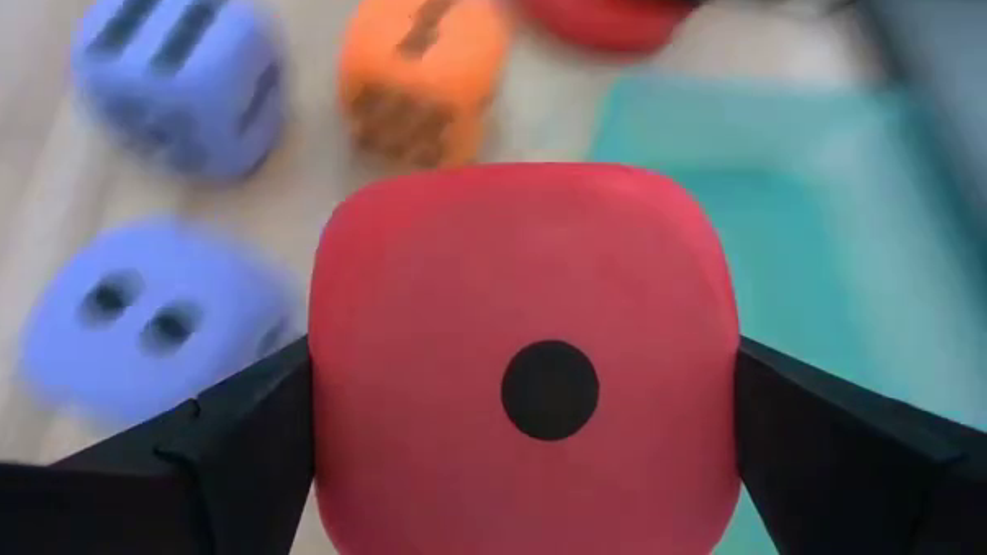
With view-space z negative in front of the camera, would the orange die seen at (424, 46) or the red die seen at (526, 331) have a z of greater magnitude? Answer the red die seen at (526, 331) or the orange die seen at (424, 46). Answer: the orange die
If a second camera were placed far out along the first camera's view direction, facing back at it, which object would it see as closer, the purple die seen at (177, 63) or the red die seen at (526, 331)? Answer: the purple die
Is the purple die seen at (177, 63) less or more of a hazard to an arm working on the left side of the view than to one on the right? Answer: more
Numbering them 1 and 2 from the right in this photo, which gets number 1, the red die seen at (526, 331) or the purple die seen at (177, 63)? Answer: the red die
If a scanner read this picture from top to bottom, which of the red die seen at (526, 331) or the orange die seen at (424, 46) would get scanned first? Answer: the orange die
